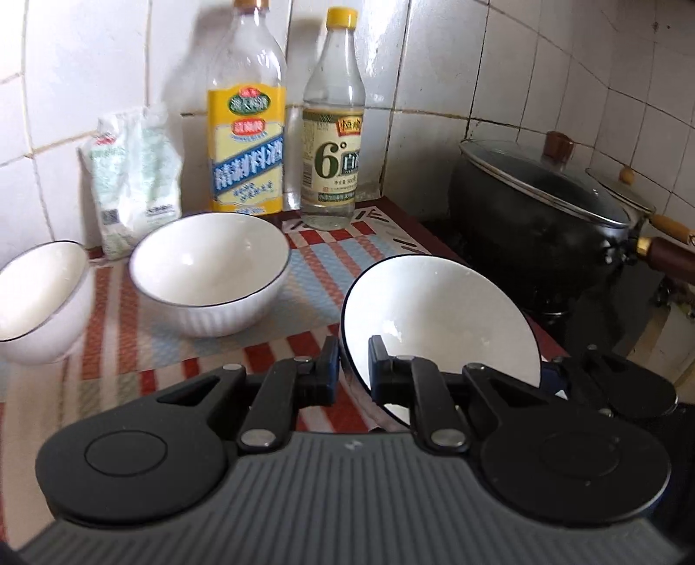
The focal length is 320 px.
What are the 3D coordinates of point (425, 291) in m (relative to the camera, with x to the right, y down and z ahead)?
(0.048, 0.015, 0.205)

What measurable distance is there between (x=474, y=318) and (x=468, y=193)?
0.207m

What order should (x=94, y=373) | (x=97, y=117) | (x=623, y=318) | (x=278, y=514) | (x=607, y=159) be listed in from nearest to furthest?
(x=278, y=514) → (x=94, y=373) → (x=97, y=117) → (x=623, y=318) → (x=607, y=159)

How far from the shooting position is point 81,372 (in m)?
0.172

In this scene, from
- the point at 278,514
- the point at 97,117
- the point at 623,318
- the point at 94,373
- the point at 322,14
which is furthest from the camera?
the point at 623,318

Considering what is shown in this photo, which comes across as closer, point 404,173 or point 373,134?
point 373,134

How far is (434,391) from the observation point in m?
0.080

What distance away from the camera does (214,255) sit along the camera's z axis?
255 millimetres

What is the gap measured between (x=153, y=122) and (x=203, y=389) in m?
0.306

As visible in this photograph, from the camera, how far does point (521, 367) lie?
16.0 centimetres

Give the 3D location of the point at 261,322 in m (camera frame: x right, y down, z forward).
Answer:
(-0.070, 0.042, 0.247)

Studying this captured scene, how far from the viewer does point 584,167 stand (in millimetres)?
737

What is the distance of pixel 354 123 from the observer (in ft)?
1.017

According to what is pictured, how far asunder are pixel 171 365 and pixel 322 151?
9.63 inches

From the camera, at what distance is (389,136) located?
42.0 centimetres

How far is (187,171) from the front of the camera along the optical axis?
308 mm

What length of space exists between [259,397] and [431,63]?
45.7cm

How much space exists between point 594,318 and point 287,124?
1.692 feet

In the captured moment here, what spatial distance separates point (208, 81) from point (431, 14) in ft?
0.987

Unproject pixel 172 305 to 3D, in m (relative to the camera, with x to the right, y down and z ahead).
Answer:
(-0.103, 0.022, 0.167)

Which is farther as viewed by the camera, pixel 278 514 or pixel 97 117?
pixel 97 117

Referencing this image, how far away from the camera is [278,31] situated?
0.899 feet

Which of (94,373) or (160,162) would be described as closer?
(94,373)
